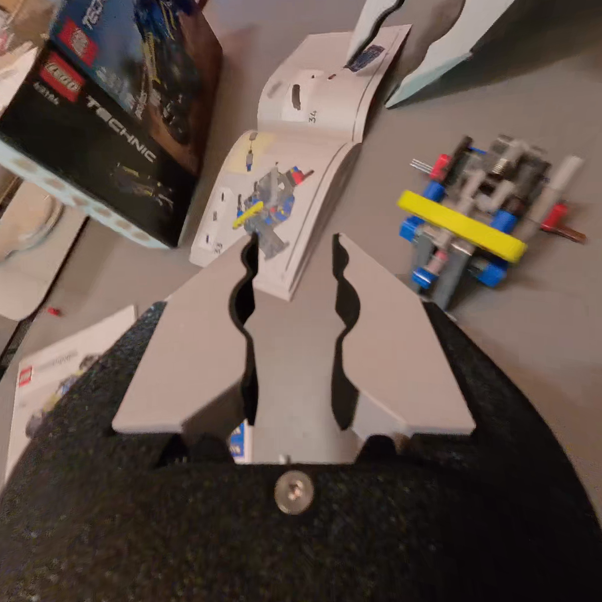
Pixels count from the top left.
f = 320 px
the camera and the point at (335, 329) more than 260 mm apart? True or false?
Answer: false
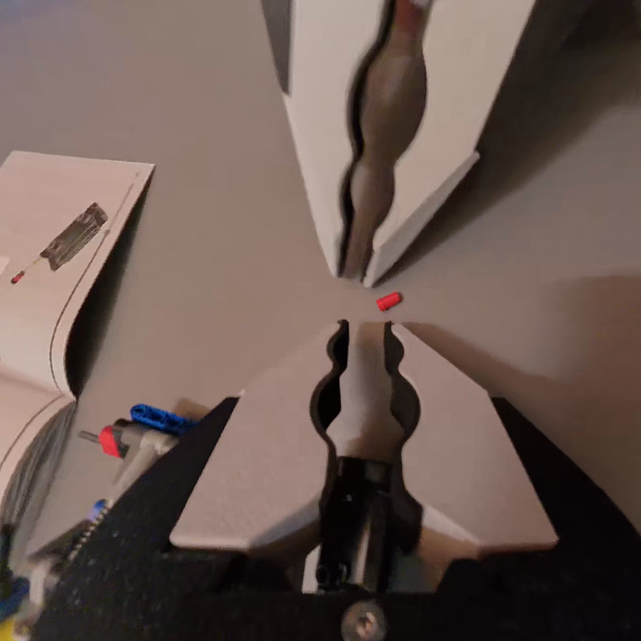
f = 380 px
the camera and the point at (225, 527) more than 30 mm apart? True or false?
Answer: true
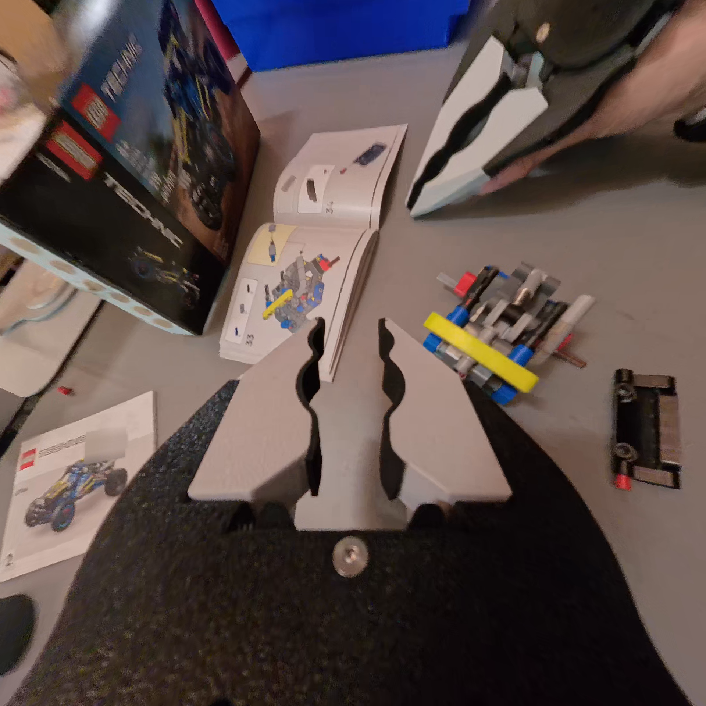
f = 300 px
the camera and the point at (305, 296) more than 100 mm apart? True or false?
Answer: true
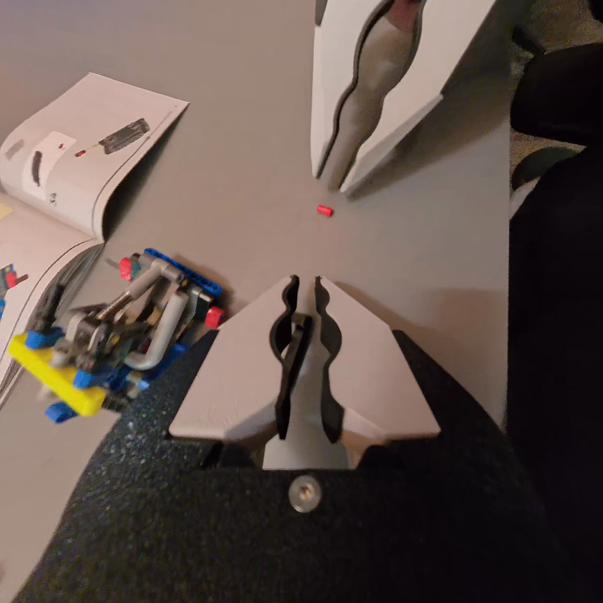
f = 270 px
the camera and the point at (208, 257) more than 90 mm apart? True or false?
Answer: true
